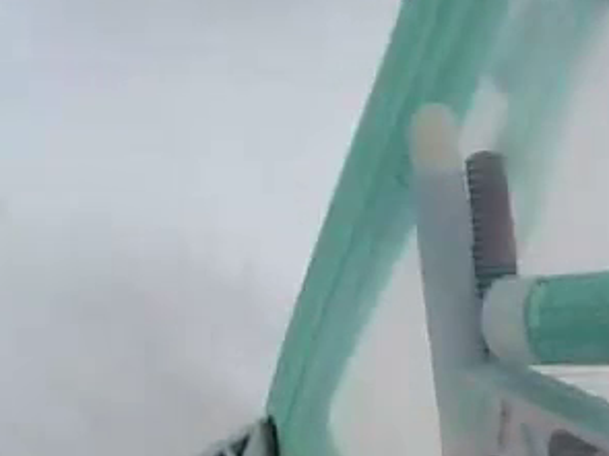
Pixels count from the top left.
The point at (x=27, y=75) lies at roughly 16.6 inches from the camera.
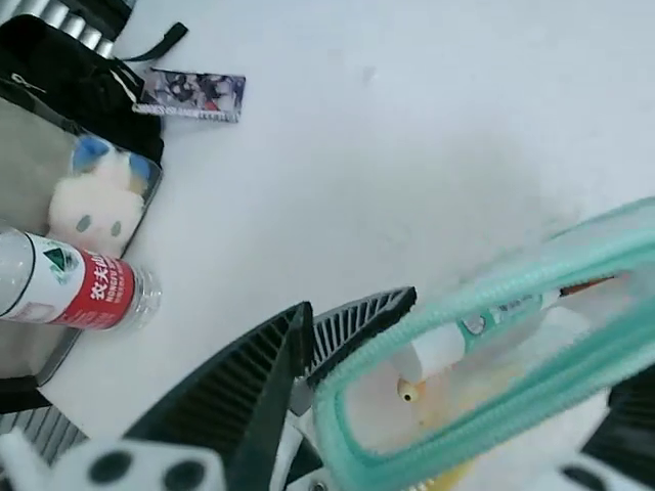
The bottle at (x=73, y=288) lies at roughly 13.1 inches from the camera.
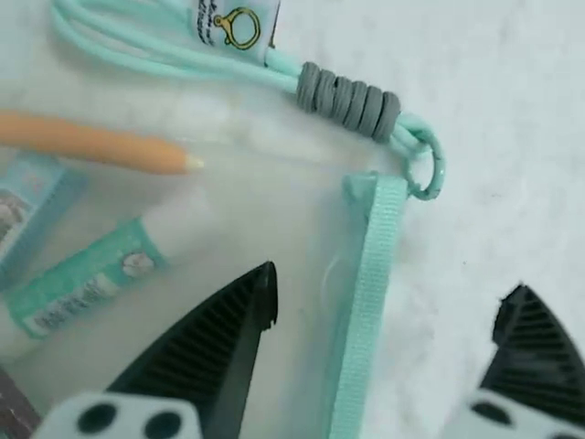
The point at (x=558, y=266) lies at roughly 5.8 inches from the camera.
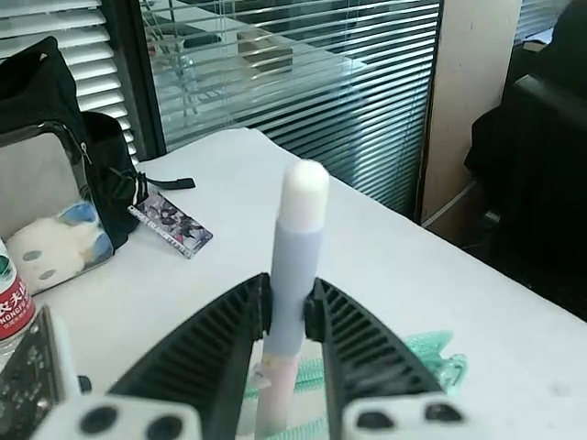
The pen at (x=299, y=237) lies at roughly 4.8 inches from the camera.
